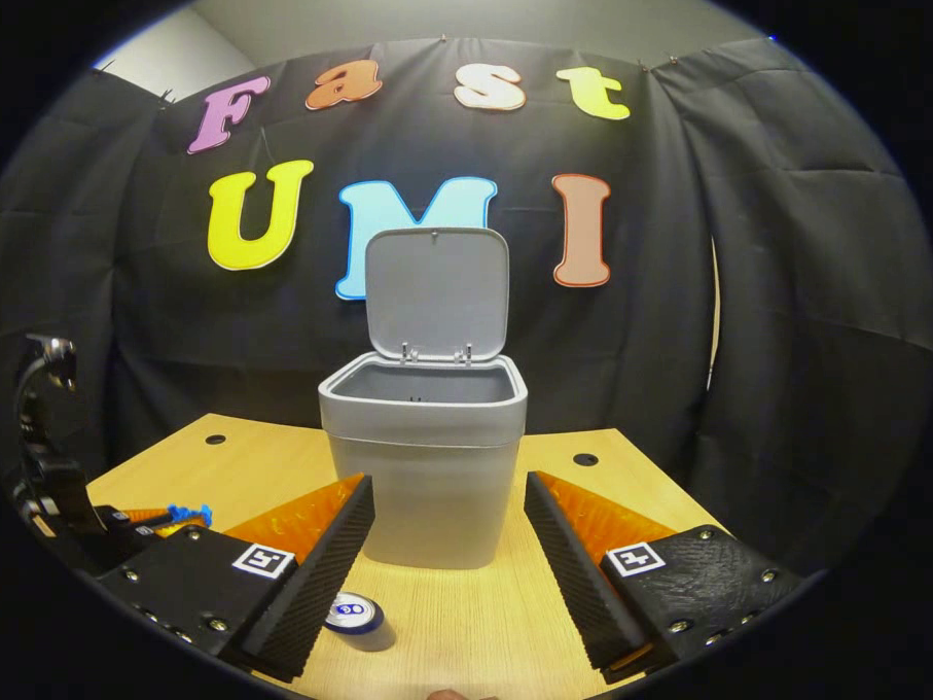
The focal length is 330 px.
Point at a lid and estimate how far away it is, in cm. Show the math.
Pixel: (434, 266)
Edges: (366, 293), (507, 293)
Span in the image = 507 - 366 = 141 px
Real span ≈ 18.9 cm
Depth = focal length * real span / span in the image = 330 * 18.9 / 141 = 44.2 cm
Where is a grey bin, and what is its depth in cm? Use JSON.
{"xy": [439, 361], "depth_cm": 45.6}
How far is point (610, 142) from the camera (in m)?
0.614
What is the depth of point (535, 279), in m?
0.680
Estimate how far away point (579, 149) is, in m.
0.619
